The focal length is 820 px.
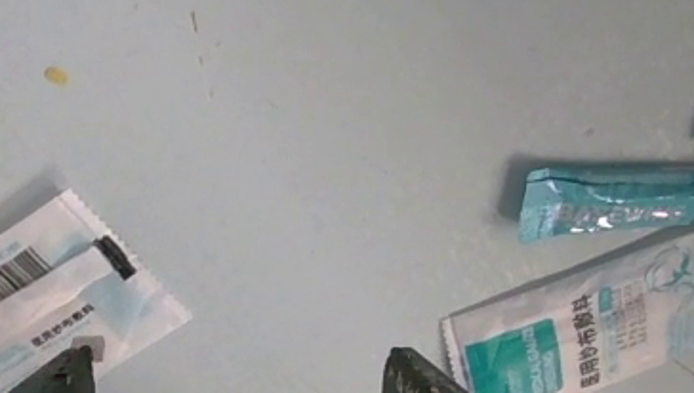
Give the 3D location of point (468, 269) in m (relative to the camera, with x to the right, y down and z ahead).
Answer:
(0.038, 0.024, 0.273)

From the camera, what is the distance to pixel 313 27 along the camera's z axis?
0.720ft

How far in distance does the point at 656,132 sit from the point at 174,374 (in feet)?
0.55

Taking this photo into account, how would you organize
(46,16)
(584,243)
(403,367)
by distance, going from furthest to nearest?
1. (584,243)
2. (46,16)
3. (403,367)

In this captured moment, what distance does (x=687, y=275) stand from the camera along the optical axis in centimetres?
29.7

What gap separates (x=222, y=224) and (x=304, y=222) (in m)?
0.03

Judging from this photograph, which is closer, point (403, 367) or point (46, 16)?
point (403, 367)

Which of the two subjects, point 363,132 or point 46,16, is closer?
point 46,16

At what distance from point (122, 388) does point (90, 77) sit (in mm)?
105

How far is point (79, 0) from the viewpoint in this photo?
0.20m

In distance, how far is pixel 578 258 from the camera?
28.4cm

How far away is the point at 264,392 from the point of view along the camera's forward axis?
0.27 metres

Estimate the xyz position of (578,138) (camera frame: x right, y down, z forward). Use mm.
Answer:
(69, -17, 260)

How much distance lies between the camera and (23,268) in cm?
22.5

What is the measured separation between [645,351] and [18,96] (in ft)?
0.77

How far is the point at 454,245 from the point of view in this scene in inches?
10.47

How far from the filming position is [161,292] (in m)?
0.24

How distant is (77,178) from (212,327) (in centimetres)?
6.6

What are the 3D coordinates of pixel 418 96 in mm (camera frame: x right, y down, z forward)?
(19, -28, 238)

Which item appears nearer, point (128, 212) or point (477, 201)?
point (128, 212)

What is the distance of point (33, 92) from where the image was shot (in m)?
0.20

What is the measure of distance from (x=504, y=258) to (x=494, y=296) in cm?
1.5

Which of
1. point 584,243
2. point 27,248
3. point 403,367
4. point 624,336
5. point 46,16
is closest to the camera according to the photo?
point 403,367
